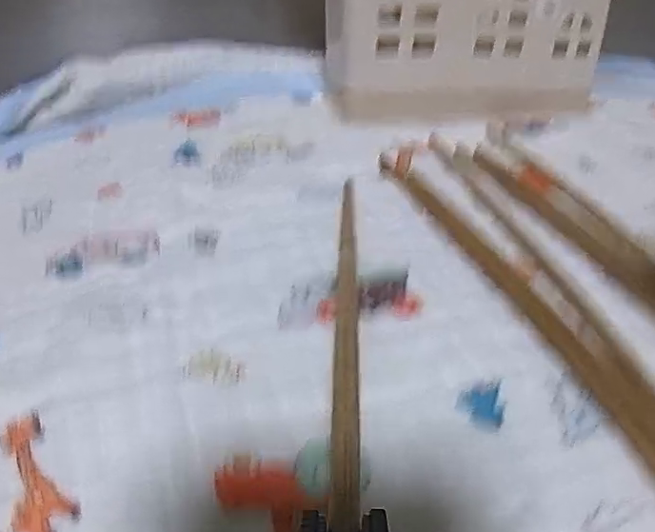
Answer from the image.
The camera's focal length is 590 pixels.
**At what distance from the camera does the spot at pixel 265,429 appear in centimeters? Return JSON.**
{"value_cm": 17.2}

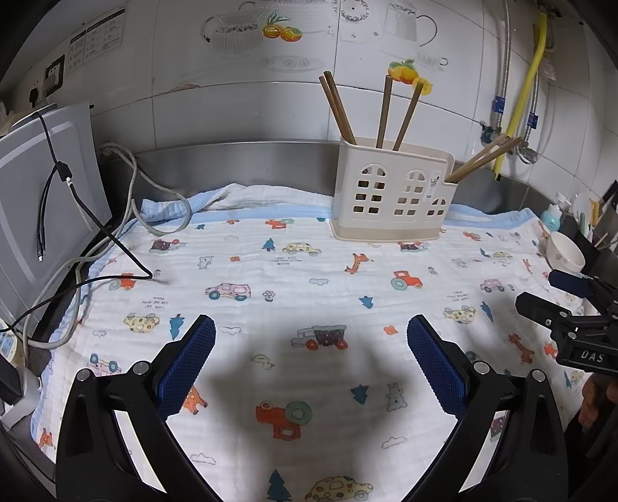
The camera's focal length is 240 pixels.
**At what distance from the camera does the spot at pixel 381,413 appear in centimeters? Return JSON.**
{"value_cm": 15.8}

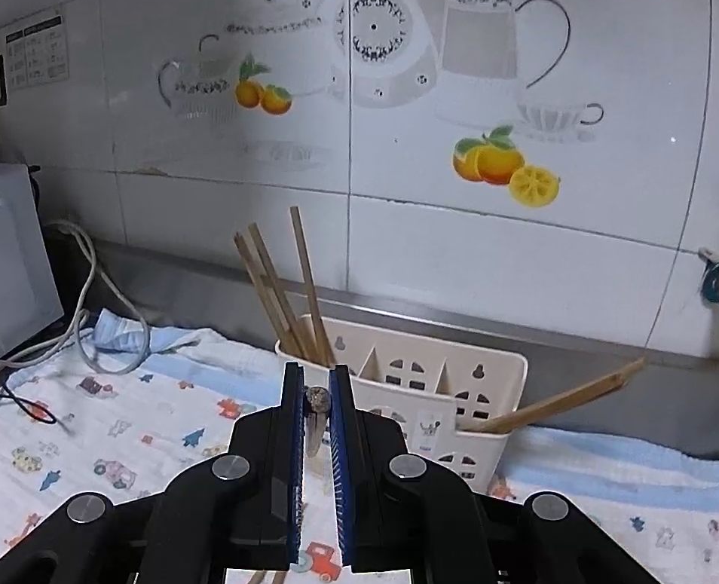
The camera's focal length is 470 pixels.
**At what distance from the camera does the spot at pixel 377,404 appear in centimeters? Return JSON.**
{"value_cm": 34.0}

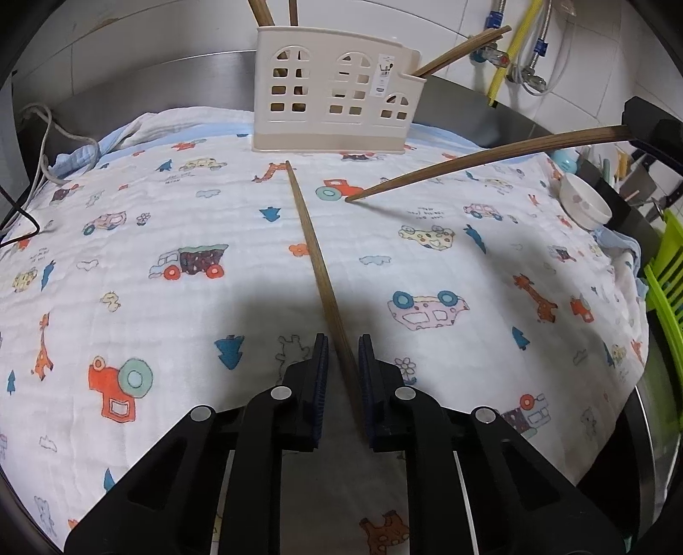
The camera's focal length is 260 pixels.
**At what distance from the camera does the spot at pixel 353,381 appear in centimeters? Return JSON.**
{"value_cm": 11.8}

